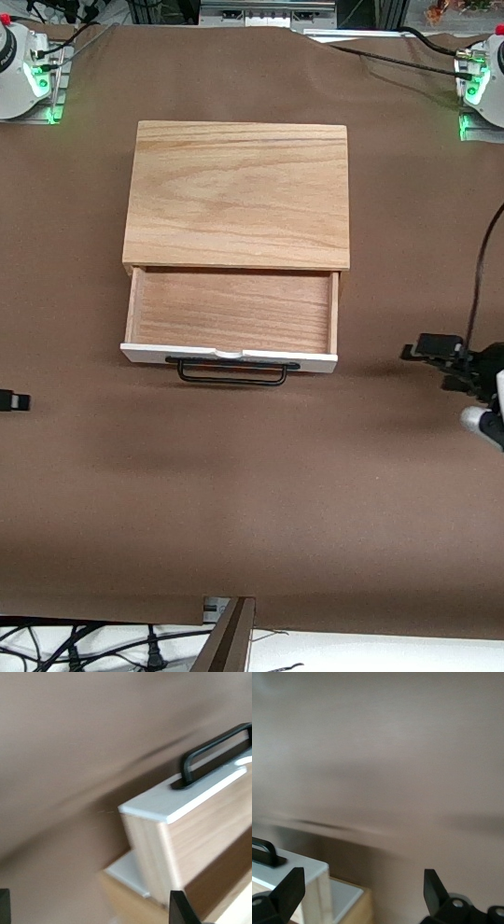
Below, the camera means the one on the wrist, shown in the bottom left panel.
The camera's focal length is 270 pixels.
Q1. from the fingertips, is the top drawer at 218,779 under 89 mm away
A1. No

